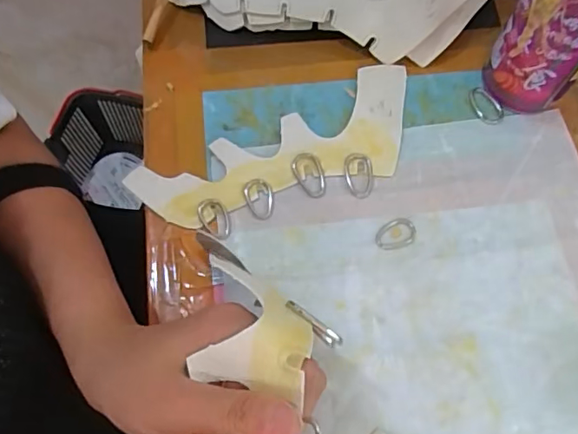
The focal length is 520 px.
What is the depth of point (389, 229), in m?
0.360
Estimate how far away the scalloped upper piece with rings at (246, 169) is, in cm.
38.2
